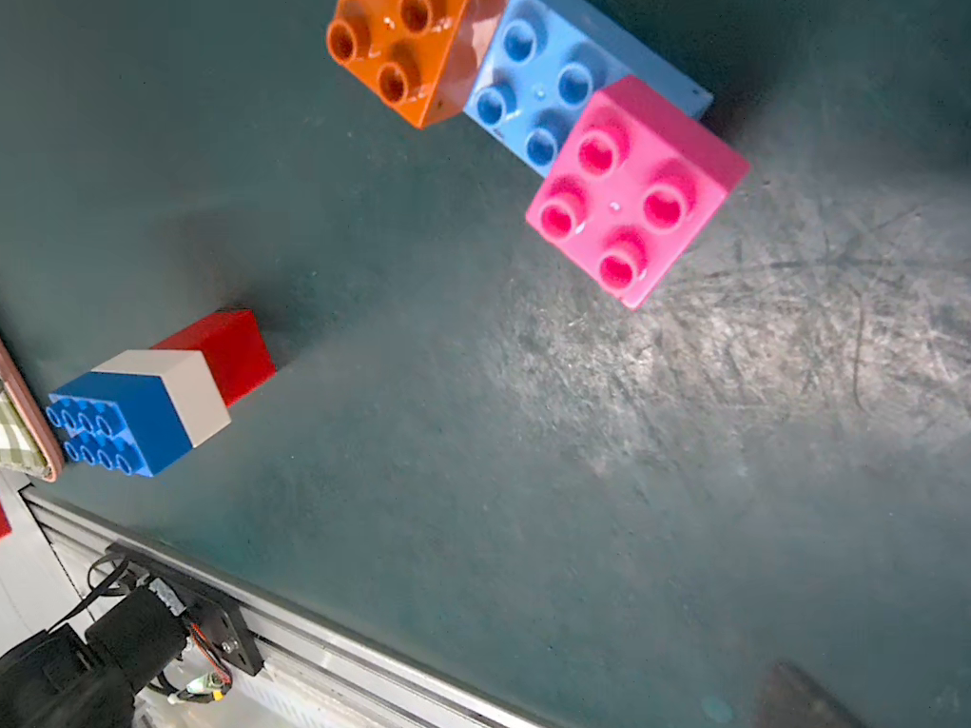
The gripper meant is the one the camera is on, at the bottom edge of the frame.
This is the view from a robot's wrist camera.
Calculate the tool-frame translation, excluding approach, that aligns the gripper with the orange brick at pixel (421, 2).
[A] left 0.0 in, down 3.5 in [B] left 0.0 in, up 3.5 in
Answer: [B]
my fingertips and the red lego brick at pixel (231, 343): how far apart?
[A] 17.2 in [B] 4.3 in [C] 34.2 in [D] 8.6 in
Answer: [D]
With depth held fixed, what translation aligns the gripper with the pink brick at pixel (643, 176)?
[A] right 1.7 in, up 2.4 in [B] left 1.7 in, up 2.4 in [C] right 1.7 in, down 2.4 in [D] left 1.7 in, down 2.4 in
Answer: [A]
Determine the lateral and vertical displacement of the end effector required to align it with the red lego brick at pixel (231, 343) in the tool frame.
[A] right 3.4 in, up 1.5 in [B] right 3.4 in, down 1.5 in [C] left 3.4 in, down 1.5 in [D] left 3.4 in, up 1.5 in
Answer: [C]
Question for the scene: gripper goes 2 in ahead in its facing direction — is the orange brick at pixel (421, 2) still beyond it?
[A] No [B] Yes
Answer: [B]
